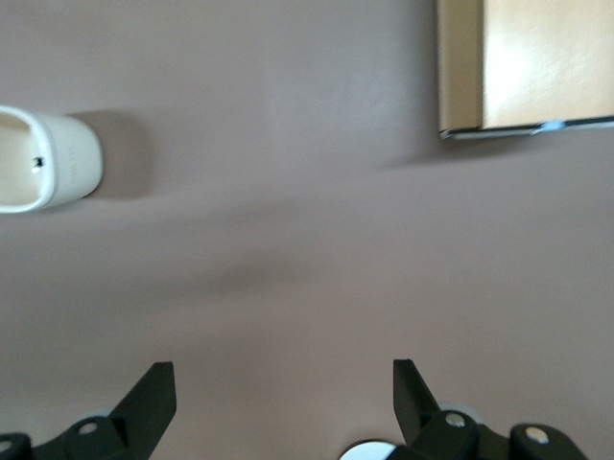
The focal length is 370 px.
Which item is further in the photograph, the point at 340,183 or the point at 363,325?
the point at 363,325

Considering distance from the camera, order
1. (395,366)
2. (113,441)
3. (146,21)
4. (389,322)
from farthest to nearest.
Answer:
(389,322) → (146,21) → (395,366) → (113,441)

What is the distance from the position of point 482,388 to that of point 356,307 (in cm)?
28.2

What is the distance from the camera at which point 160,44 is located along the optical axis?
21.16 inches

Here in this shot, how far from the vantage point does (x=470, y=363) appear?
0.652 metres

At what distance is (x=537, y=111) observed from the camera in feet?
1.319

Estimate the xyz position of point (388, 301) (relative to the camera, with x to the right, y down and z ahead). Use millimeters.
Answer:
(130, 120, 626)

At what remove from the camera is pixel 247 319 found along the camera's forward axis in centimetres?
63.7

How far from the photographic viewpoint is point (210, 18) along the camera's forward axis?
0.529 m

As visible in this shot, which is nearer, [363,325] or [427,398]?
[427,398]

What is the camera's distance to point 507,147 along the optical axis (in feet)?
1.857

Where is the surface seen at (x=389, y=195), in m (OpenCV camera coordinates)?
(0.123, -0.057, 0.585)

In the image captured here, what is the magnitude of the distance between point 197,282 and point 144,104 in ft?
0.959

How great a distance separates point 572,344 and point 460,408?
0.227 metres

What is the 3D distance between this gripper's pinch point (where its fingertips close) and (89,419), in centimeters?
7.5

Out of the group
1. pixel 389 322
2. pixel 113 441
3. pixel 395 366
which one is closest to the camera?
pixel 113 441

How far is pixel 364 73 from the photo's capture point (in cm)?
54.4

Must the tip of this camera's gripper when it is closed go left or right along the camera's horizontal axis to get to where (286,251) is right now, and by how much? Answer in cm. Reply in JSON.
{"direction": "left", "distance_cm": 3.1}

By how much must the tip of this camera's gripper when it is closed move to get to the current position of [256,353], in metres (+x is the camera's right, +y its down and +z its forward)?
(-0.087, 0.163, 0.496)

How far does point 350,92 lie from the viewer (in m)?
0.550

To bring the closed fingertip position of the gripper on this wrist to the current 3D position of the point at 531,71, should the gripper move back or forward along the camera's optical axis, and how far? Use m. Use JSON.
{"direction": "forward", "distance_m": 0.238}

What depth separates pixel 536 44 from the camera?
387 mm

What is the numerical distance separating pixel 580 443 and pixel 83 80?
106.2cm

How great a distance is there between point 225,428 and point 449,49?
74.2cm

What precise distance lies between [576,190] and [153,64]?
0.679 m

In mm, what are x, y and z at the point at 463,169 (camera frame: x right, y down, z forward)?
(238, -96, 574)

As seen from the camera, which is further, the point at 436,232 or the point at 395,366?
the point at 436,232
